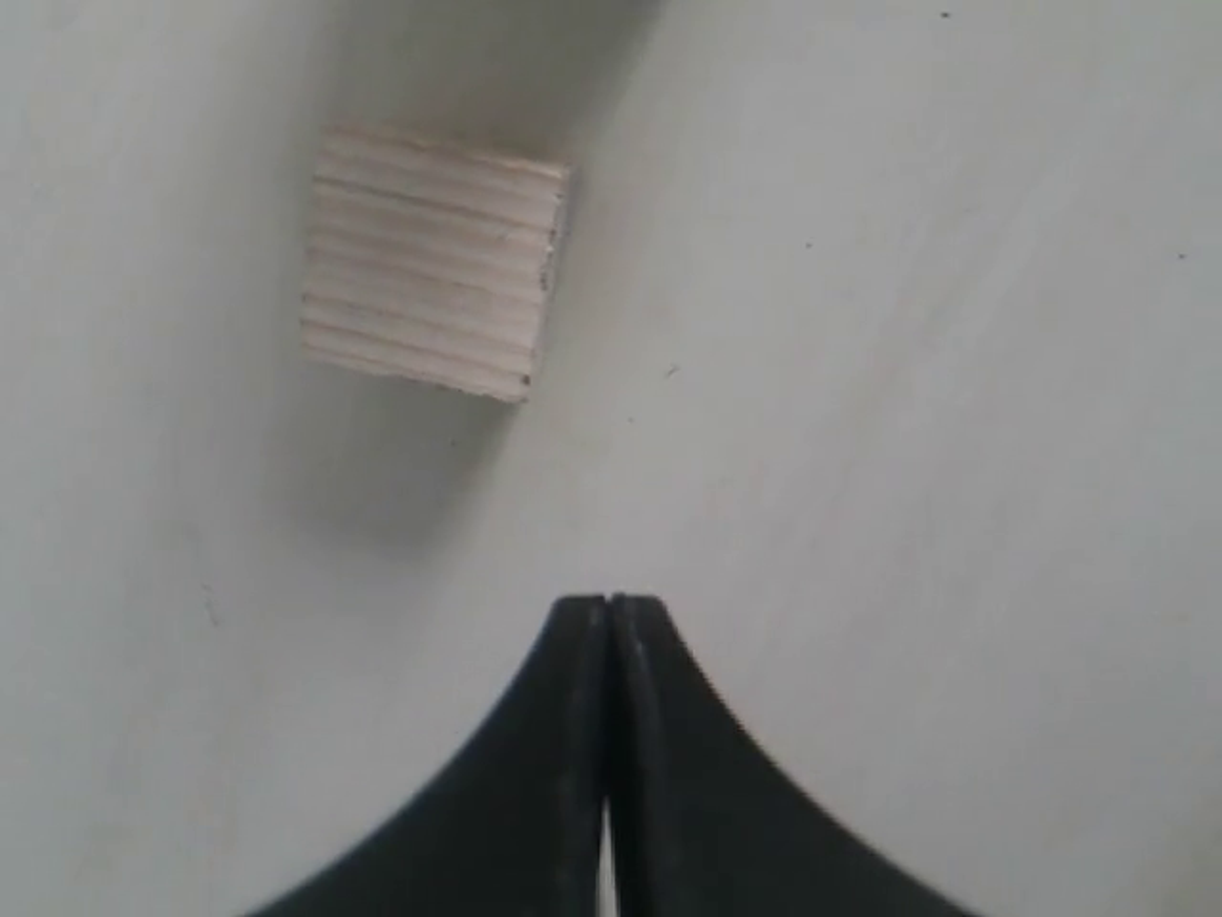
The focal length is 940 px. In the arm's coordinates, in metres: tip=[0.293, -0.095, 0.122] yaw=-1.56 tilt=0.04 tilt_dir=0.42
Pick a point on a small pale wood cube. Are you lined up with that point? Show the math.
Small pale wood cube: at (434, 237)
Going straight down, the gripper lands at: (621, 373)
Gap right in the picture ≈ -0.039 m
Gap up in the picture ≈ 0.042 m
Picture right, in the arm's axes = (cos(yaw), sin(yaw)) = (cos(-1.56), sin(-1.56)) = (0.011, -1.000)
Picture up, in the arm's axes = (-sin(yaw), cos(yaw)) = (1.000, 0.011)
Move = gap right · picture right + gap up · picture up = -0.039 · (0.011, -1.000) + 0.042 · (1.000, 0.011) = (0.042, 0.039) m
Target = tip + move = (0.293, -0.095) + (0.042, 0.039) = (0.335, -0.056) m
Distance to move = √(0.042² + 0.039²) = 0.057 m
Lined up (within 0.02 m)? 0.057 ≥ 0.02, so no
